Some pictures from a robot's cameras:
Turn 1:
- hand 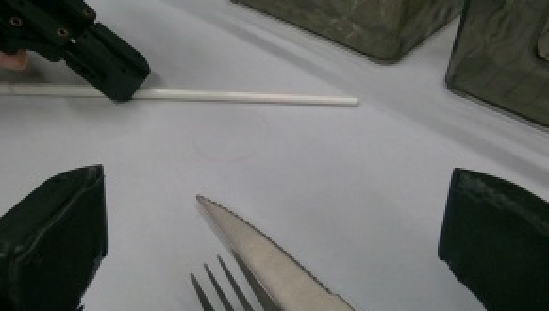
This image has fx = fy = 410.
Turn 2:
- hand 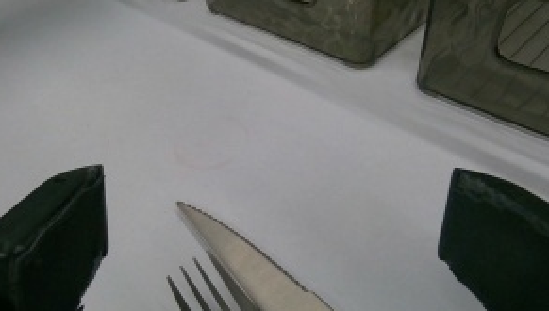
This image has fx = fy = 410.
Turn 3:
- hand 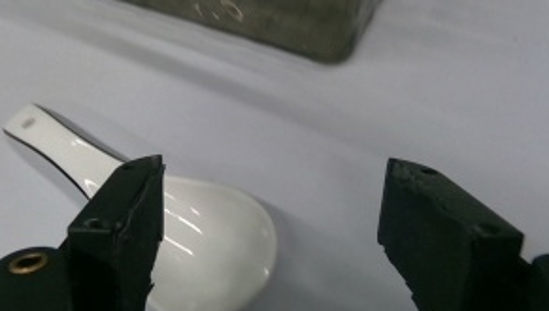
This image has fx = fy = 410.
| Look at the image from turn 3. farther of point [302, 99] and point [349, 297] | point [302, 99] |
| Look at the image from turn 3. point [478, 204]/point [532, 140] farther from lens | point [532, 140] |
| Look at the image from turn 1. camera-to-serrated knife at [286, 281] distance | 15 cm |
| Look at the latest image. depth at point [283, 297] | 13 cm |
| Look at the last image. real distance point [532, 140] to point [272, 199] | 9 cm |
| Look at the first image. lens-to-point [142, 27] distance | 30 cm |
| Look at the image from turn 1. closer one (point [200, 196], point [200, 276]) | point [200, 276] |
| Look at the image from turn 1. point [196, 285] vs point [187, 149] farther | point [187, 149] |
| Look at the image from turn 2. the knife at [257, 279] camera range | 16 cm |
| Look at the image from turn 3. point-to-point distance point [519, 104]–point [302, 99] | 8 cm |
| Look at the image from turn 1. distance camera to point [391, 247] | 16 cm |
